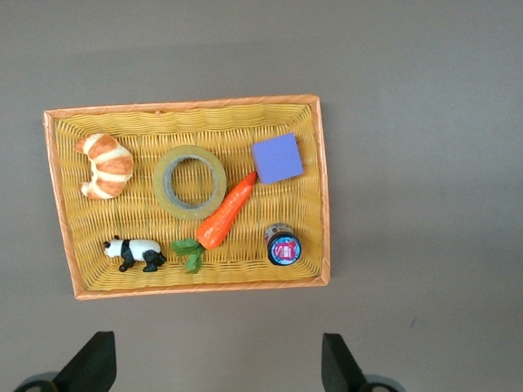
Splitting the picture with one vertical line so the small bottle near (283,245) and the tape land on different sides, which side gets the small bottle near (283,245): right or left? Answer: right
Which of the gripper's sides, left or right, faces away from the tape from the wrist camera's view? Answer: right
